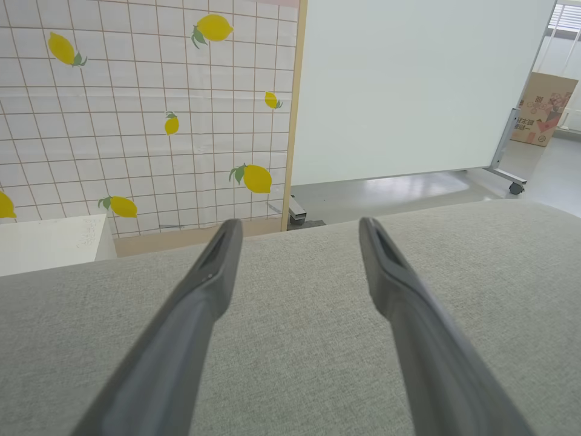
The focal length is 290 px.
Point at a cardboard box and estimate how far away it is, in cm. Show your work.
Pixel: (543, 109)
Edges: (530, 143), (555, 75)
Size in the image = √((555 - 530)² + (143 - 75)²) = 72 px
Physical size ≈ 49.8 cm
Distance = focal length × physical size / size in the image = 290 × 49.8 / 72 = 200.6 cm
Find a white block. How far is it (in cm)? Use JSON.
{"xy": [41, 246], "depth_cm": 58.3}
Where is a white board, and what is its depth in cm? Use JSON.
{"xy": [416, 91], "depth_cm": 109.0}
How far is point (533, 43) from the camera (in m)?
1.192
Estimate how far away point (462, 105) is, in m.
1.216
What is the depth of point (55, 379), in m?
0.162
